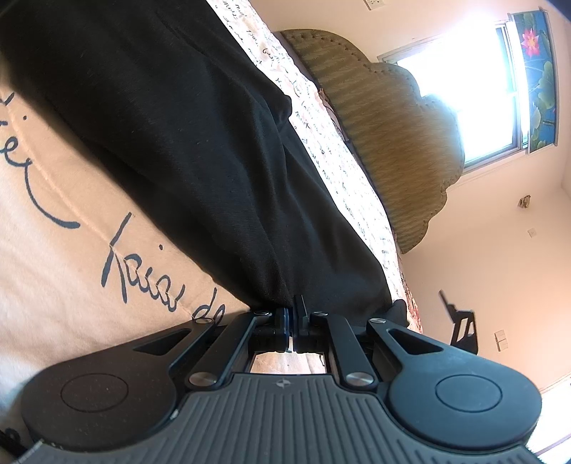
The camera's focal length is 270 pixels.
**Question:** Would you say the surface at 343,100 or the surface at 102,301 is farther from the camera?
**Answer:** the surface at 343,100

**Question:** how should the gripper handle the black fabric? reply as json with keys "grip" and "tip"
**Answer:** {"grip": "pinch a fold or edge of the cloth", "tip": "lift it slowly so it doesn't snag or bunch up"}

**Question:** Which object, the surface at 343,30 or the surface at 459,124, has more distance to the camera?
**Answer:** the surface at 459,124

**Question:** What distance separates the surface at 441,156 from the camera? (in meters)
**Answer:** roughly 1.64 meters

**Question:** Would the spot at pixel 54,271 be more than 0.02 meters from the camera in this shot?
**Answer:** yes

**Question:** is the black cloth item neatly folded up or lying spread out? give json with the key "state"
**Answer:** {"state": "lying spread out"}

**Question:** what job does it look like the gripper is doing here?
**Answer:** folding or arranging clothing on a bed

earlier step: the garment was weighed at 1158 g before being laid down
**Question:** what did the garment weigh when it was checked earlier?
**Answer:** 1158 g

